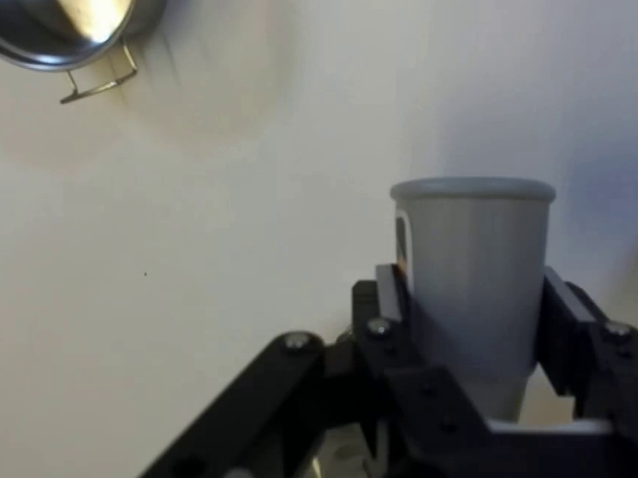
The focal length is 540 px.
**Question:** Would the salt shaker @ 479,255 be more than 10cm from the camera in this shot? Reply YES or NO.
**Answer:** YES.

**Question:** Pixel 345,167 and pixel 231,355: how much farther off is the second one? Answer in centimetres. Tell me briefly.
**Answer:** Roughly 7.1cm.

**Question:** Along the viewing direction, how far away is pixel 165,12? Answer in centimetres. Tell me briefly.
**Answer:** About 24.0cm from the camera.

**Question:** Estimate the distance between the camera and pixel 250,173. Answer in centimetres. Tell me briefly.
**Answer:** About 26.2cm.

**Question:** Camera-wise, pixel 348,292 or pixel 627,194, which is closer? Answer in a sentence.
**Answer:** Pretty sure it's pixel 627,194.

